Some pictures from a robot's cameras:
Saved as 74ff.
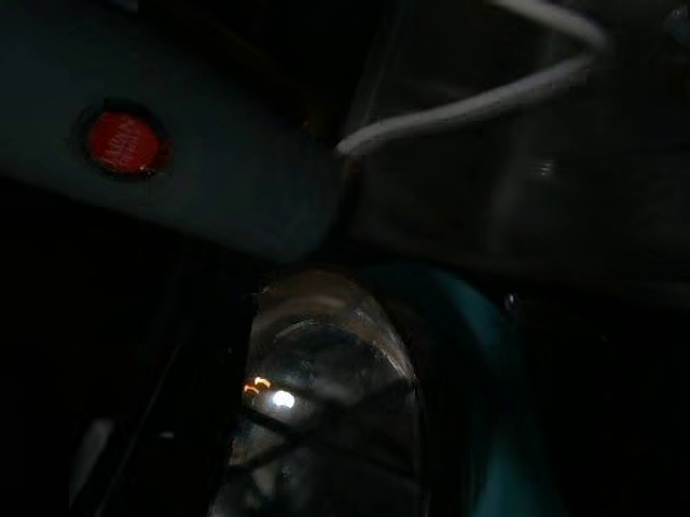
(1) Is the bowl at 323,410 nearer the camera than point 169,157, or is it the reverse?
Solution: bowl at 323,410
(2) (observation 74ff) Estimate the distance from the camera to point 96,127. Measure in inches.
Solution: 8.8
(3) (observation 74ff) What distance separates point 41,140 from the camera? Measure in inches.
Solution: 8.6
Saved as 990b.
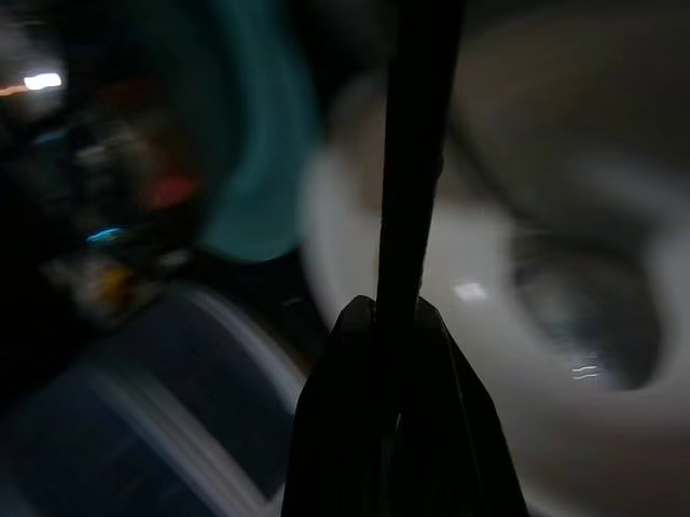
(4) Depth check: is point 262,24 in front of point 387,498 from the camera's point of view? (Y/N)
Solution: N
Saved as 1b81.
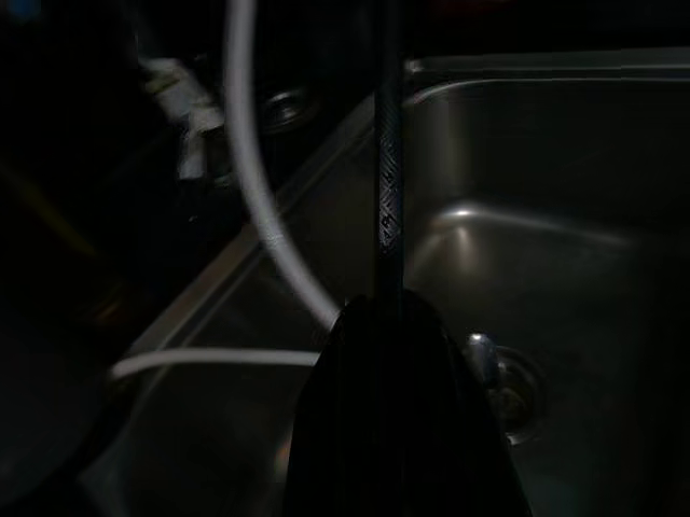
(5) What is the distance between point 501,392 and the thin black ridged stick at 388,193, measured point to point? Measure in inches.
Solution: 15.8
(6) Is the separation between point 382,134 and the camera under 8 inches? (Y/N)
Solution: Y
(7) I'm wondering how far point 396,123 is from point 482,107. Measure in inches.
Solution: 16.7
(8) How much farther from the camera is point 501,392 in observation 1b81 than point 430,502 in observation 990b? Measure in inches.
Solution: 14.5
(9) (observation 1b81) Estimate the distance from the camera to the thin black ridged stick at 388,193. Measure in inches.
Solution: 3.5
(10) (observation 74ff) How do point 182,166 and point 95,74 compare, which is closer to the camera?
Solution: point 95,74
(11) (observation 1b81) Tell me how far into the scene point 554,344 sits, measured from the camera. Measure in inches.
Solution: 17.6
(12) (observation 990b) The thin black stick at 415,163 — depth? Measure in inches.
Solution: 2.6
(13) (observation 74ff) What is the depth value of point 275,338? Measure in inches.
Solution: 7.4
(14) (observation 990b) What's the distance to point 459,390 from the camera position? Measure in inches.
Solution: 2.8
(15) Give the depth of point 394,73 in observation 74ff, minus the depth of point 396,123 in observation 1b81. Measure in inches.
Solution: 11.7
